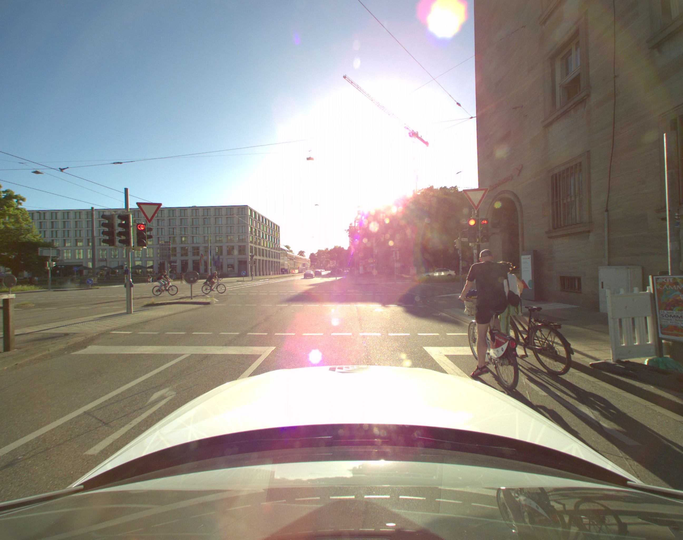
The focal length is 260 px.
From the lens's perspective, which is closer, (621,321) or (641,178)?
(621,321)

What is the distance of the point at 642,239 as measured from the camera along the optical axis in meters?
6.45

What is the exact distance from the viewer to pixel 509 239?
45.2ft

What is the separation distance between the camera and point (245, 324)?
7.34 m

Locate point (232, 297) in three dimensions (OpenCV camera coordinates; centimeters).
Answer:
(-644, 164, 1449)

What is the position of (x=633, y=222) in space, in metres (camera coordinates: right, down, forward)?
(7.47, -1.17, 6.63)

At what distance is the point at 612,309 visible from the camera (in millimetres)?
3658

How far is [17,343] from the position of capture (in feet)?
16.2

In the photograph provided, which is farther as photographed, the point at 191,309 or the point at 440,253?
the point at 440,253

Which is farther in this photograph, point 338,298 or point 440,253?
point 440,253

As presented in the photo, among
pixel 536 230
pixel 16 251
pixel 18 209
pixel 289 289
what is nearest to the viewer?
pixel 536 230

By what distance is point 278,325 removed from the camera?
23.7 feet

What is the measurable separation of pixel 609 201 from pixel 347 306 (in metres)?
8.97

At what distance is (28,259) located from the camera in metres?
37.1

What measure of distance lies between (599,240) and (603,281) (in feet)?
4.24

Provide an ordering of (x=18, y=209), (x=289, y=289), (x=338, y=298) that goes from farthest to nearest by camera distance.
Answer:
(x=18, y=209) > (x=289, y=289) > (x=338, y=298)

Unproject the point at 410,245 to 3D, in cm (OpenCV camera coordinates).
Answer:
(1083, -375, 4300)

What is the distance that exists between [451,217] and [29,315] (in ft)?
150

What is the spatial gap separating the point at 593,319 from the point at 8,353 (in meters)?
12.5

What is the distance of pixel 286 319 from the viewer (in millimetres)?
8060

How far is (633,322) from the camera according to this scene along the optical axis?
369 centimetres

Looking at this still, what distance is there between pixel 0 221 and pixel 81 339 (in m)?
57.6

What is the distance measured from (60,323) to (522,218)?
55.7 feet
